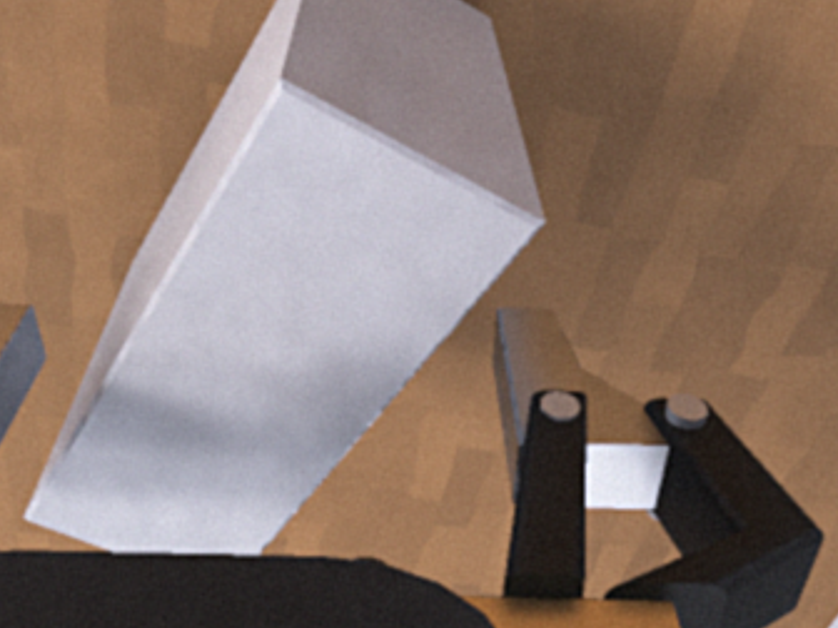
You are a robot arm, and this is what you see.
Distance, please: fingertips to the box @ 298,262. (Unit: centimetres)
Approx. 2.9 cm.
